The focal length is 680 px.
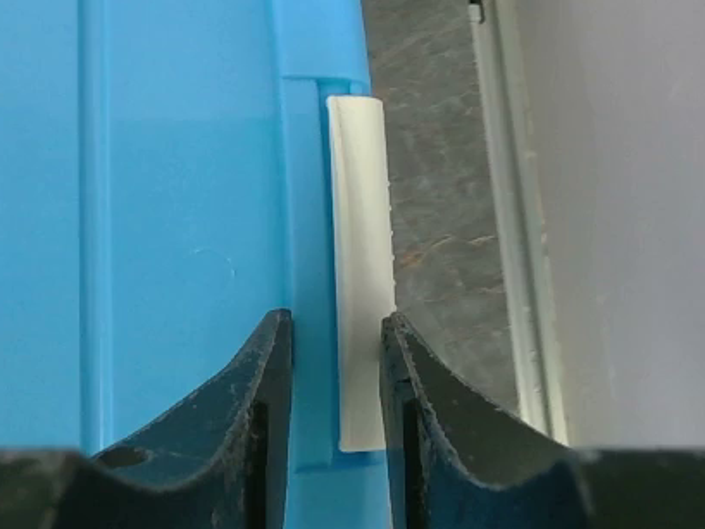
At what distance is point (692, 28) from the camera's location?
0.289 meters

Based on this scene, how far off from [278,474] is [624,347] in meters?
0.297

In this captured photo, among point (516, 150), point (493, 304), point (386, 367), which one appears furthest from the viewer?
point (516, 150)

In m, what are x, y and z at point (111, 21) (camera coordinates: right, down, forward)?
(-0.054, -0.054, 0.147)

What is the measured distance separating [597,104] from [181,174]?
27.6 centimetres

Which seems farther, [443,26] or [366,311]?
[443,26]

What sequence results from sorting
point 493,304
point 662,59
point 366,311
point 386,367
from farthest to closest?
point 493,304
point 662,59
point 366,311
point 386,367

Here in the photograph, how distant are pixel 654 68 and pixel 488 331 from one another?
0.153m

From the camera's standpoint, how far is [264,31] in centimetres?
15.6

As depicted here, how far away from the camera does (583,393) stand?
397 mm

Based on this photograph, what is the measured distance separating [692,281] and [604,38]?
0.132 meters

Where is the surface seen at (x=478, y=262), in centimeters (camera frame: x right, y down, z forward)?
(6.8, -0.1, 36.4)

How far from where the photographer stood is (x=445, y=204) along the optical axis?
362 millimetres

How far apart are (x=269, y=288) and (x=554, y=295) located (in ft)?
0.992

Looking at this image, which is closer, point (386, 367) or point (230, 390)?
point (230, 390)

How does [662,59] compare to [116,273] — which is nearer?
[116,273]

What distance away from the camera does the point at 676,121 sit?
306 mm

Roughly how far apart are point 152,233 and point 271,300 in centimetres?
3.0

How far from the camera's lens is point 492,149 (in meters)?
0.374

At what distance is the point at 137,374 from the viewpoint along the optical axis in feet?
0.471

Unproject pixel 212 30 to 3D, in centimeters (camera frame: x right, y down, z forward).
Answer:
(-3.2, -5.4, 15.3)

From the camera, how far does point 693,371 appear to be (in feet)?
1.031

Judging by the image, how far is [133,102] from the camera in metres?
0.147
